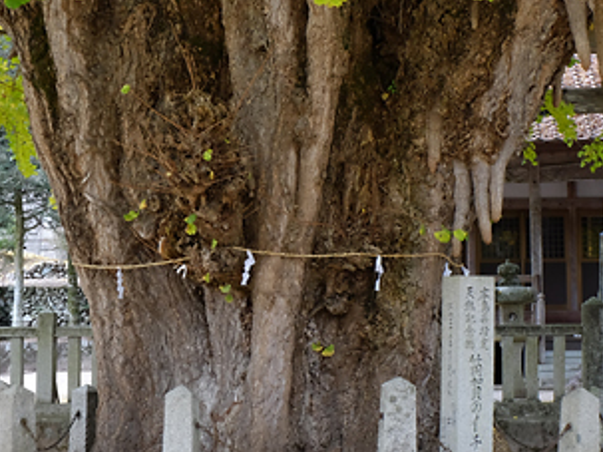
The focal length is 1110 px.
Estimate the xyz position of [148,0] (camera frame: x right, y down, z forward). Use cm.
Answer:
(-105, -154, 766)

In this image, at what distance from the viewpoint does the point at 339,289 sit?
25.2 ft

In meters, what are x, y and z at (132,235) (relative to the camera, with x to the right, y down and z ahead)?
(-1.18, 0.07, 7.87)

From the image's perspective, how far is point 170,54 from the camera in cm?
755

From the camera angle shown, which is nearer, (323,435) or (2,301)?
(323,435)

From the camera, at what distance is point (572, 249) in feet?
68.9

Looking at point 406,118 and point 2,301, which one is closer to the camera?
point 406,118

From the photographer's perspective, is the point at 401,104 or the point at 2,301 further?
the point at 2,301

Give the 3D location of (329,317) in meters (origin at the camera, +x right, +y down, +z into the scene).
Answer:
(0.19, 0.63, 7.74)

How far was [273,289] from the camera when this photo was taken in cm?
754

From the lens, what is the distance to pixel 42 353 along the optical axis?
11545 mm

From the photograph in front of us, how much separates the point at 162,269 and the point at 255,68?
62.8 inches

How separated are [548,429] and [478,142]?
15.5 feet

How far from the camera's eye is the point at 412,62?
7.62 meters

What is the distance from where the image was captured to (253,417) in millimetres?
7614

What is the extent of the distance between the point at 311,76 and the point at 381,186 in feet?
3.17

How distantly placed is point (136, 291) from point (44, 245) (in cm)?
3232

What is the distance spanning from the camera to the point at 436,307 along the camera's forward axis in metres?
7.90

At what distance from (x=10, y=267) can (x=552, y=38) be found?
1213 inches

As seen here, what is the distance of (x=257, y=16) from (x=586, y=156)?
812cm

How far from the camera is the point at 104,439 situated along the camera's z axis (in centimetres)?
829
